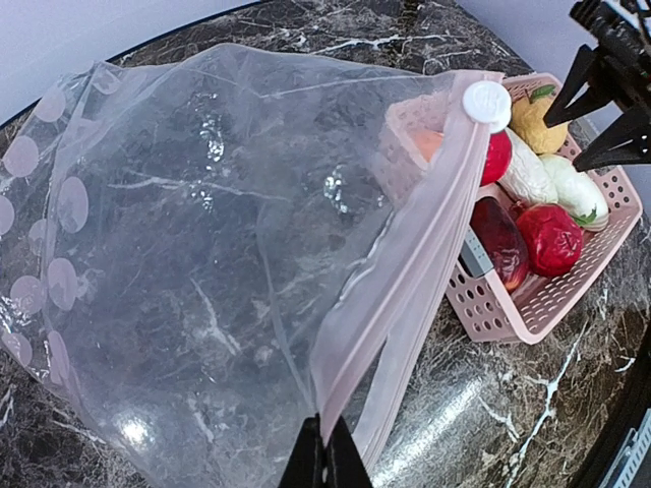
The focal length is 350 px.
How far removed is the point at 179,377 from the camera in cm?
23.7

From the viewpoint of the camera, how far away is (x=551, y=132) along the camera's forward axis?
326 millimetres

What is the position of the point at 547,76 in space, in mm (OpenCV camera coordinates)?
(282, -205, 326)

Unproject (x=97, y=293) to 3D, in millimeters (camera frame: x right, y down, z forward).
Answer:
(-180, 39, 245)

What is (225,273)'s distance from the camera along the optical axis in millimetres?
271

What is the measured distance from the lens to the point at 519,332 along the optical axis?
20.4 cm

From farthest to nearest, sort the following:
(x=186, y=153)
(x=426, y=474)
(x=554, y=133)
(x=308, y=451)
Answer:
(x=554, y=133) > (x=186, y=153) > (x=426, y=474) > (x=308, y=451)

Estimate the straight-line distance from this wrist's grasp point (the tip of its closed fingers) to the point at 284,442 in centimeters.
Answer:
17.2

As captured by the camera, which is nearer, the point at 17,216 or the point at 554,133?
the point at 17,216

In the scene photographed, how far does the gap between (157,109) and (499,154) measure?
0.333 metres

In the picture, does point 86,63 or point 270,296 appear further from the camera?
point 86,63

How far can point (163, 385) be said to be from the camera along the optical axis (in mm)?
232

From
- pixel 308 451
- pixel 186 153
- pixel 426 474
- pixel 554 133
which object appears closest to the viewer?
pixel 308 451

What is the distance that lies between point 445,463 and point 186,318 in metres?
0.246

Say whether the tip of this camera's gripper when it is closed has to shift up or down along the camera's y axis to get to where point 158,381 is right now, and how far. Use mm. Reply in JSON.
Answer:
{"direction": "down", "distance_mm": 49}

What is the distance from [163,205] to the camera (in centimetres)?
28.0

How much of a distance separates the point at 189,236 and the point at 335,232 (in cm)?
12.2

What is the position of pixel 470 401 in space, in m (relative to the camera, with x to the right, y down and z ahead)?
(0.136, 0.137, 0.266)

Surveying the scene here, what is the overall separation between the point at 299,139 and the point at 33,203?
0.884 feet

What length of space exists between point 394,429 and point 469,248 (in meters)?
0.154

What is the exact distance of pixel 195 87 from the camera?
32.3cm

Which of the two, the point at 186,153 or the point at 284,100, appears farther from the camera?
the point at 284,100

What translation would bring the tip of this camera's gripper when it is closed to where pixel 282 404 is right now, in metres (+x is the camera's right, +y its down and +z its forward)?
(-0.028, 0.066, 0.151)

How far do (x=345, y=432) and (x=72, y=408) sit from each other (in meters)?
0.253

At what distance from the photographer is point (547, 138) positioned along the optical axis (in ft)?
1.083

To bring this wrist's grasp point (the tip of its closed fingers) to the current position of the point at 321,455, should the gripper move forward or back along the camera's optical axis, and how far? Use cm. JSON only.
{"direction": "back", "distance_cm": 1.8}

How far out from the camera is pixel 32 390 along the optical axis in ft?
0.672
